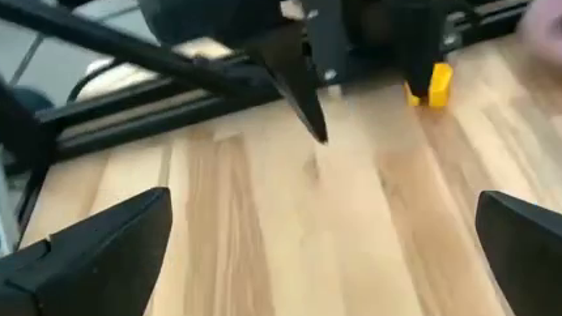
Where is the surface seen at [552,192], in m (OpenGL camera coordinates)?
(0.174, -0.022, -0.270)

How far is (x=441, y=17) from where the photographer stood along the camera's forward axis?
0.673ft

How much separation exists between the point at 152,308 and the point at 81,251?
0.26 meters

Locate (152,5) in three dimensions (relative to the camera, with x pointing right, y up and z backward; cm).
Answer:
(-4.7, 5.5, -15.2)

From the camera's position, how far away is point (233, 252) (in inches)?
12.36

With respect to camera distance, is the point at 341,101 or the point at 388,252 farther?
the point at 341,101

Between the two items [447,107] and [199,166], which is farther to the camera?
[199,166]

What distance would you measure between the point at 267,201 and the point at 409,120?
0.433 ft

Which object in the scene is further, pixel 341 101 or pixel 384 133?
pixel 341 101

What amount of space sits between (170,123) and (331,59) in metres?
0.17

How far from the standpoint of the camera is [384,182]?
0.31 m

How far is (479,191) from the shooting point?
286mm

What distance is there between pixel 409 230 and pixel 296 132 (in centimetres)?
13.5

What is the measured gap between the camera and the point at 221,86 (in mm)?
388

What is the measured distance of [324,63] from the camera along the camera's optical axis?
14.99 inches

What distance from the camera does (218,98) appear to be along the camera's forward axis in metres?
0.41

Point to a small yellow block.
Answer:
(437,88)

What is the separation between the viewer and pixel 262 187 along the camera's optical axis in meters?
0.34
